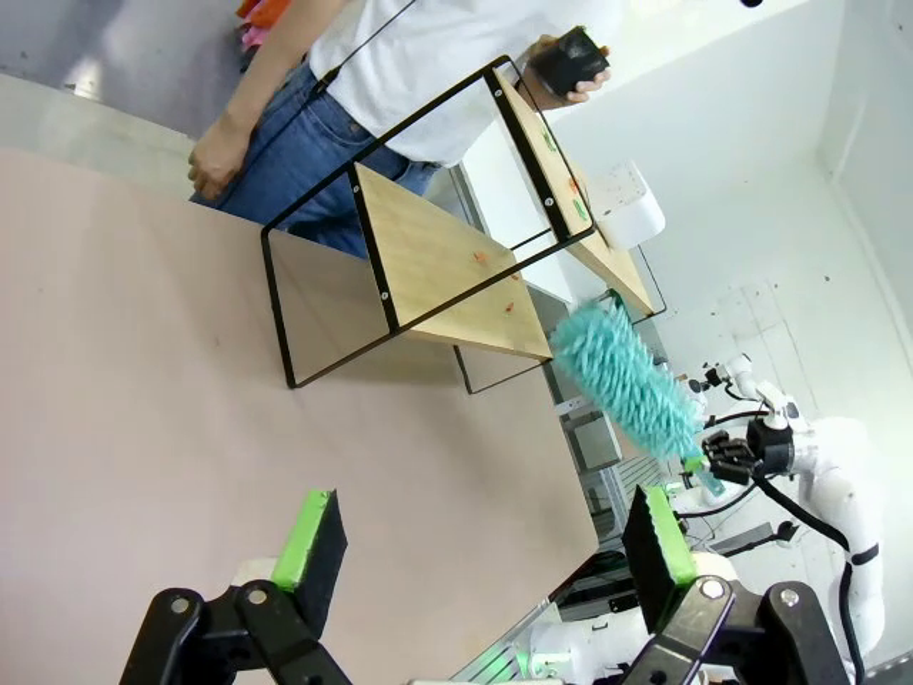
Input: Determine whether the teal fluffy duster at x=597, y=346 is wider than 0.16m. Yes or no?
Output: No.
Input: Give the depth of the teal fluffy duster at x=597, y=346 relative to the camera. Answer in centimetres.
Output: 65.7
